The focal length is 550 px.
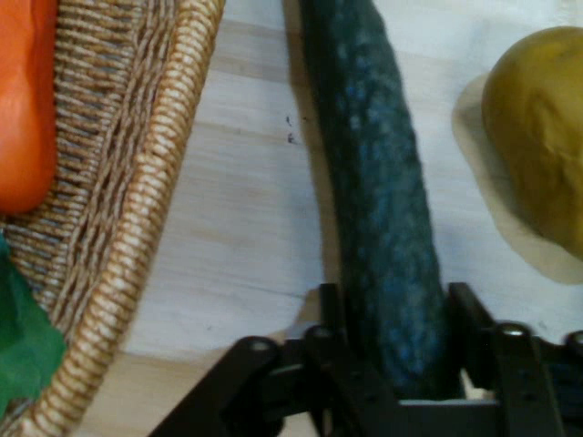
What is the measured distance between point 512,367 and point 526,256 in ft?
0.37

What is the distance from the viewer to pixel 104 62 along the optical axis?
0.22 metres

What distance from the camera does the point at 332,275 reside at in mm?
211

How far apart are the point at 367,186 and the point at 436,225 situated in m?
0.06

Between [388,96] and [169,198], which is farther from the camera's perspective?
[388,96]

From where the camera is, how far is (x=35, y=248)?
0.671ft

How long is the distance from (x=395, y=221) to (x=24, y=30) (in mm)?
140

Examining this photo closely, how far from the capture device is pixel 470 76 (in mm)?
235

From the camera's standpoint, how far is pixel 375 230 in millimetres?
162

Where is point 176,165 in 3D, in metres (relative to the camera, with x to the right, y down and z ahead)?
(-0.031, -0.014, 0.146)

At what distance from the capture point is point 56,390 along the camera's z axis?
127 millimetres

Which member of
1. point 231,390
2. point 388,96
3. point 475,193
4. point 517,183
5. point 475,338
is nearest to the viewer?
point 231,390

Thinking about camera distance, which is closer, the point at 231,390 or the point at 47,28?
the point at 231,390

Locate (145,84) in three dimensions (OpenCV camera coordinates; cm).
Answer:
(-5.7, -5.2, 21.6)

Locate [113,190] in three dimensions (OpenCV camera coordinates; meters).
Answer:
(-0.067, -0.010, 0.208)

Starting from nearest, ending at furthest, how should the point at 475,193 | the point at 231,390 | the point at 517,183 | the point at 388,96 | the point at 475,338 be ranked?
the point at 231,390 → the point at 475,338 → the point at 388,96 → the point at 517,183 → the point at 475,193

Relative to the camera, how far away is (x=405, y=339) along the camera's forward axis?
15.1 cm

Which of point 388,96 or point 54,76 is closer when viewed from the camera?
point 388,96

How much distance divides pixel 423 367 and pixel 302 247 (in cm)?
7.8

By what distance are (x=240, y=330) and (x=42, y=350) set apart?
68 millimetres

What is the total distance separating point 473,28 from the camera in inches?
9.45

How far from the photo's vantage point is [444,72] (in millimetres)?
235

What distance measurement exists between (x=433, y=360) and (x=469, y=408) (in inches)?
1.76
